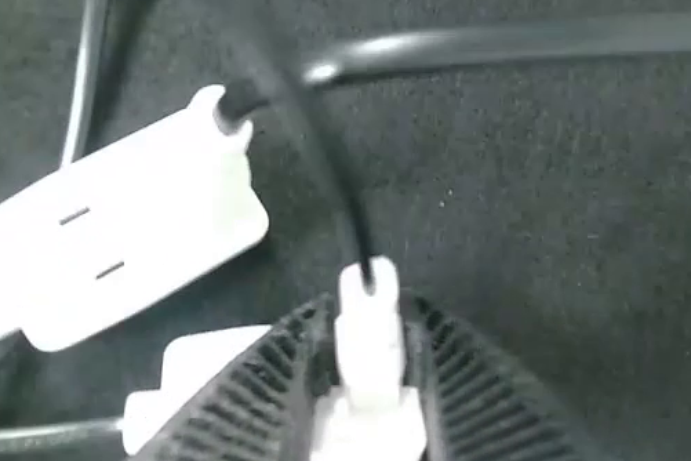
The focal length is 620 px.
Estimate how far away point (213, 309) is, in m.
0.14
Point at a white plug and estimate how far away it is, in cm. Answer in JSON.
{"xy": [370, 360], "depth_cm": 11.5}
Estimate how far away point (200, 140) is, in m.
0.12
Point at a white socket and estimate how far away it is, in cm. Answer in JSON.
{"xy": [123, 233], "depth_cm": 11.7}
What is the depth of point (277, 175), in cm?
14.5
